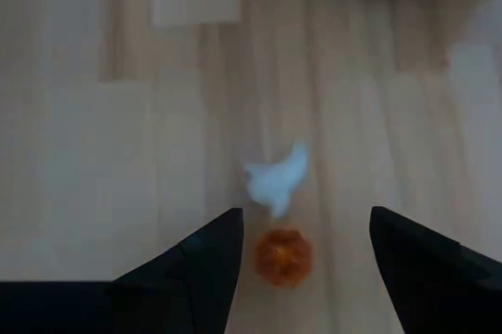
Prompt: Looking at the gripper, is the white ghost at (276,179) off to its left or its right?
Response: Left.

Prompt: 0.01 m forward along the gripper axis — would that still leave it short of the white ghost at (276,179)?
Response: Yes.

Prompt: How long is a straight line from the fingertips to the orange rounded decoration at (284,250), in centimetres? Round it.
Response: 2 cm.

